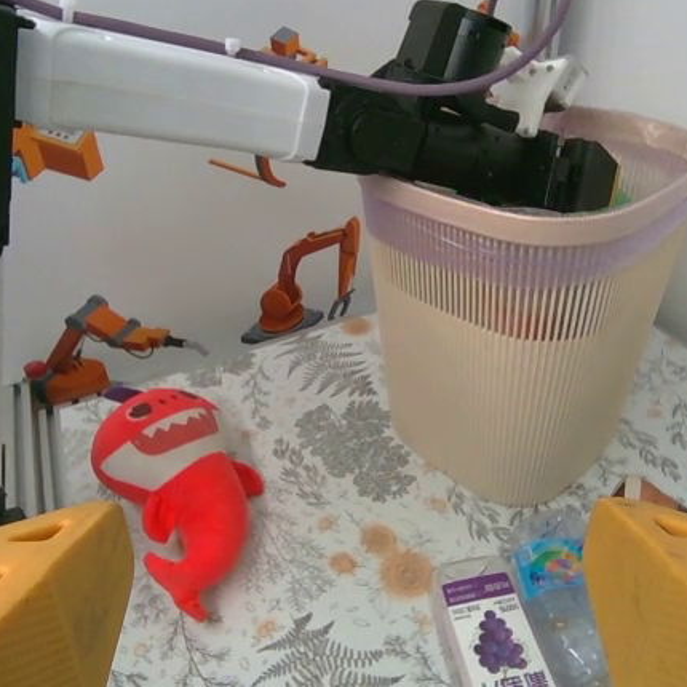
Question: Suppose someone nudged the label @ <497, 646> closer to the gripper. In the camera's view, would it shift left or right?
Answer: left

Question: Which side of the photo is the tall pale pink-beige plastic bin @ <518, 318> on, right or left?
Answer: right

